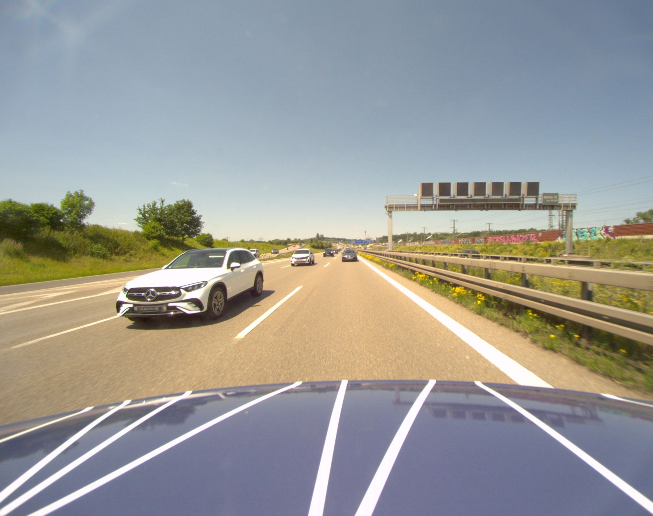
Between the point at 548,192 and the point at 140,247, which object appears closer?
the point at 548,192

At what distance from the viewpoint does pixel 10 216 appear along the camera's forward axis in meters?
22.8

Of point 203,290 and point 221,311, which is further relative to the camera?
point 221,311

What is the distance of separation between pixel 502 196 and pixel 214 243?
5447 cm

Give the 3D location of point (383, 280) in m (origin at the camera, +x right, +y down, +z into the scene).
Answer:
(2.83, 1.12, 12.58)

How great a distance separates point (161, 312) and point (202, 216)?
49.7 metres

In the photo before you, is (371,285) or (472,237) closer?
(371,285)

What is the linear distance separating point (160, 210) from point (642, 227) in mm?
67609

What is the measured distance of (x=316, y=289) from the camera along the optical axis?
10.6 m

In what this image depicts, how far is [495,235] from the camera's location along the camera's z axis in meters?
62.6

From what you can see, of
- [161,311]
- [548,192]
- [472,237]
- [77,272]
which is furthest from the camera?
[472,237]

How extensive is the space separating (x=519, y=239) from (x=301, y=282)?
59.3 metres

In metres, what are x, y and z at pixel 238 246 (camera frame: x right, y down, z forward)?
(-24.08, -3.22, 73.92)

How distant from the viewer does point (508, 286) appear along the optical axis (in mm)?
7463

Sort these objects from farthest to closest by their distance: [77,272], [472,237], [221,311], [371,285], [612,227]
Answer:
[472,237] > [612,227] > [77,272] > [371,285] > [221,311]

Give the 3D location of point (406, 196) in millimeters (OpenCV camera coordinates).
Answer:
(8912, -6730, 27910)

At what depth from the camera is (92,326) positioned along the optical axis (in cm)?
657

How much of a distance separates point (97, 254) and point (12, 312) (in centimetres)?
2460

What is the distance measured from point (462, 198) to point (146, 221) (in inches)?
1901

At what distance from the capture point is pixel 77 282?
57.4 feet

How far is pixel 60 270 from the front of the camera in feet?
75.8

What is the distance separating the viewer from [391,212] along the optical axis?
28.3 m

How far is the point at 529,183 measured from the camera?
2604 centimetres
